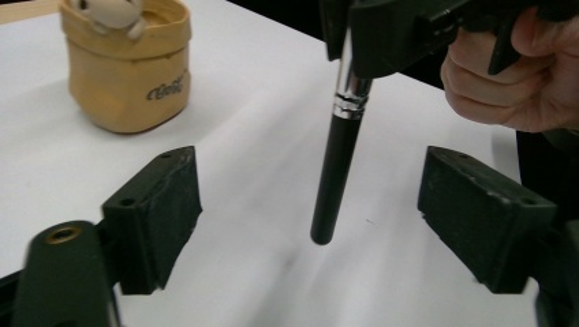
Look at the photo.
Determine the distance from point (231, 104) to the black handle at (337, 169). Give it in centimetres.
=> 17.8 centimetres
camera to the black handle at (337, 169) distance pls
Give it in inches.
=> 4.8 inches
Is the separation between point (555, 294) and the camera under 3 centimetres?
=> No
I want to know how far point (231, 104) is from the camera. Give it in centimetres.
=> 27.4 centimetres
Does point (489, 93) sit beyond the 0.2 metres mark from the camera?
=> No
